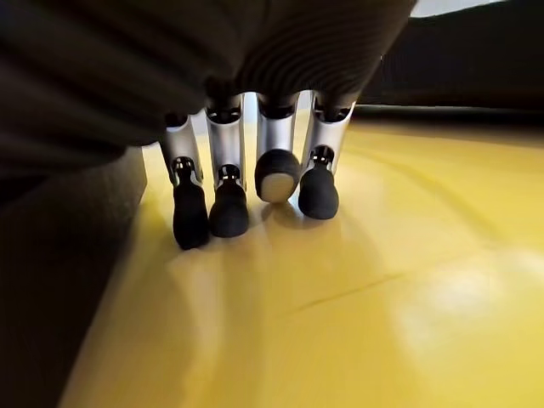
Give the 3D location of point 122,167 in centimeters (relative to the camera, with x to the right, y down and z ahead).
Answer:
(-6.6, -2.4, 13.1)

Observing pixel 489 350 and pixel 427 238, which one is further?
pixel 427 238

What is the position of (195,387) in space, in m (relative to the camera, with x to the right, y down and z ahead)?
(-0.016, 0.042, 0.067)

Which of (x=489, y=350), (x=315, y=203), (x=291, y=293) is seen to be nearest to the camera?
(x=489, y=350)

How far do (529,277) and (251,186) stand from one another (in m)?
0.118

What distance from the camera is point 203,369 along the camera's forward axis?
0.071 meters

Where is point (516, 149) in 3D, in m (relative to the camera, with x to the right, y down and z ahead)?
(0.129, -0.034, 0.134)

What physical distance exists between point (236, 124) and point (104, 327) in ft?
0.278

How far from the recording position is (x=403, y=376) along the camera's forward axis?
6.0 cm

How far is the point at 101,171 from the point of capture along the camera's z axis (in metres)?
0.108

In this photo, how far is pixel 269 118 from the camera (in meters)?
0.103

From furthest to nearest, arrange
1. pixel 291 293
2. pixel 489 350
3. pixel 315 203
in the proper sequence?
pixel 315 203
pixel 291 293
pixel 489 350

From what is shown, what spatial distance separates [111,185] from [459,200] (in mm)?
145

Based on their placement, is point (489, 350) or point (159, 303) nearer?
point (489, 350)

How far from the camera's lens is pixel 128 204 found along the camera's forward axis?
139 millimetres

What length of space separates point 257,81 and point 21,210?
0.069 m

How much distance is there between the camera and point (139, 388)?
0.069 metres

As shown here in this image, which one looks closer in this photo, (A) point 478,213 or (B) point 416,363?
(B) point 416,363

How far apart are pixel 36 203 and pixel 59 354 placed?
1.61 inches

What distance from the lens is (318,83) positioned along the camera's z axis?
0.082 meters

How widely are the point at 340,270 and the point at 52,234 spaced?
0.089 m

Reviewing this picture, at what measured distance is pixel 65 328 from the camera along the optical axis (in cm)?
7.7

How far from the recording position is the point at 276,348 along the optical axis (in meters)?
0.073
